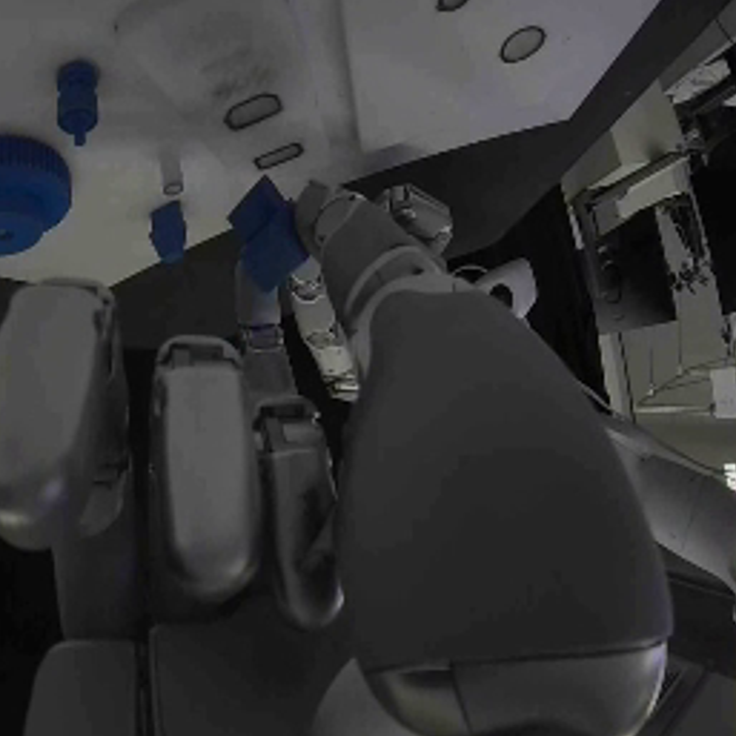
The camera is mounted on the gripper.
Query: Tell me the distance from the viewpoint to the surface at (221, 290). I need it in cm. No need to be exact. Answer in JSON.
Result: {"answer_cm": 39}
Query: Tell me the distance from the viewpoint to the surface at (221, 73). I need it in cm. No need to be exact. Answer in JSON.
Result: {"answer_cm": 11}
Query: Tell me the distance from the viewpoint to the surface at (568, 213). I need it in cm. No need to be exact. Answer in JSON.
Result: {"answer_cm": 149}
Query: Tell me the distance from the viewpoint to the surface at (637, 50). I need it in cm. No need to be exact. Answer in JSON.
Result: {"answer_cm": 17}
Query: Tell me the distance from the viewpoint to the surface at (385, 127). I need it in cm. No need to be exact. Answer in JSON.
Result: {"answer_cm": 19}
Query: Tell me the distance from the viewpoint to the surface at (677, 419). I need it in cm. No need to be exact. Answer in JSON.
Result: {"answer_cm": 311}
